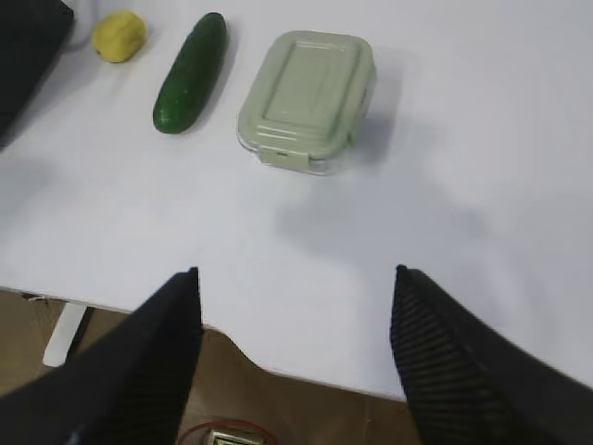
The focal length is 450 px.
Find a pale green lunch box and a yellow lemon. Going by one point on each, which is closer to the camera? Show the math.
Pale green lunch box: pixel (303, 110), depth ≈ 39.4 cm
Yellow lemon: pixel (120, 34), depth ≈ 51.9 cm
Depths: 39.4 < 51.9
Answer: pale green lunch box
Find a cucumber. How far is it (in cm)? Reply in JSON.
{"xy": [188, 85], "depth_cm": 46.5}
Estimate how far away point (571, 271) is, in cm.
35.8
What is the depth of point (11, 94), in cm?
49.9
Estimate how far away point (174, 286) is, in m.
0.10
